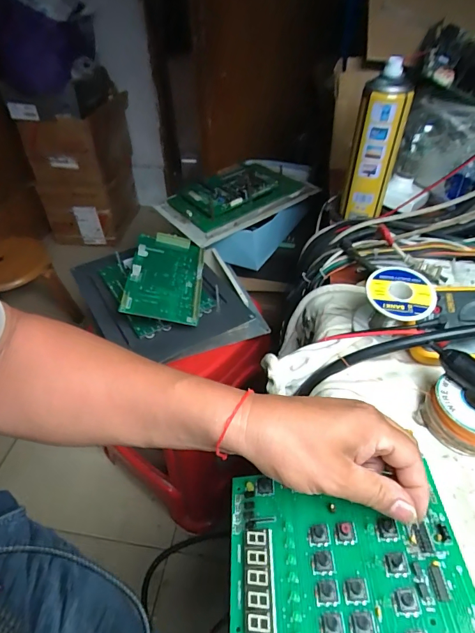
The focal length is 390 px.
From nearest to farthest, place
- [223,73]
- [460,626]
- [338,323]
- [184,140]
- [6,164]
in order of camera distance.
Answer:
[460,626] → [338,323] → [223,73] → [6,164] → [184,140]

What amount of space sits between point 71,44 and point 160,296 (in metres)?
1.044

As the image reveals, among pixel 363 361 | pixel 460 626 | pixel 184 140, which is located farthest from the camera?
pixel 184 140

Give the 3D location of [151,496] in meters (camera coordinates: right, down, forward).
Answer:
(-0.206, 0.433, 0.936)

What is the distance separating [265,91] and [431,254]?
782 mm

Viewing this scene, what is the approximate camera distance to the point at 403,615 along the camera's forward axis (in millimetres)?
245

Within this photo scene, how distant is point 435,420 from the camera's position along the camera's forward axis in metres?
0.338

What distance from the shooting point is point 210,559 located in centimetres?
84.1

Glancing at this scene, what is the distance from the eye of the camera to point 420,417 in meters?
0.352

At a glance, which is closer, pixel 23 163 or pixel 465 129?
pixel 465 129

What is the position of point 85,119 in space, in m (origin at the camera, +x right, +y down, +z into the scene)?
(-0.495, -0.642, 1.267)

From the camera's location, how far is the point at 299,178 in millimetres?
890

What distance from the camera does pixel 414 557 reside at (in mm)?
265

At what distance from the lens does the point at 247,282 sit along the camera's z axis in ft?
2.932

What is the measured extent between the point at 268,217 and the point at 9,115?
106.6 centimetres

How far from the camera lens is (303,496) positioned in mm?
312

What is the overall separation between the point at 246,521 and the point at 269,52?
100.1 cm

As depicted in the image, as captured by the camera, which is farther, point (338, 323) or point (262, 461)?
point (338, 323)

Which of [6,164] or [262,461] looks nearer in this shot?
[262,461]

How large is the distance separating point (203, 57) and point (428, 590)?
1245 mm

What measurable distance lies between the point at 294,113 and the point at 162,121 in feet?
2.284

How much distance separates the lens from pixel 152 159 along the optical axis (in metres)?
1.734

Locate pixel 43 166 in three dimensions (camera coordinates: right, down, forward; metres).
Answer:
(-0.704, -0.542, 1.412)
